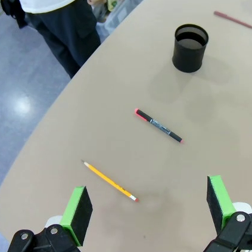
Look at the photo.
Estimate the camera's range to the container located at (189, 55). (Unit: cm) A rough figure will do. That's 48 centimetres.
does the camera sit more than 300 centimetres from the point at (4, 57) no
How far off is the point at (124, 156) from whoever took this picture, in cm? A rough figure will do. It's 50 centimetres away.
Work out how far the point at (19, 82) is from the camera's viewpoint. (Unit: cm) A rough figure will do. I'd say 184 centimetres.
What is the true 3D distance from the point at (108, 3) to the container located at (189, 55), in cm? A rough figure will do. About 156 centimetres, straight-line.
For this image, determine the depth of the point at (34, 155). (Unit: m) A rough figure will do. Roughly 0.53 metres from the viewpoint.
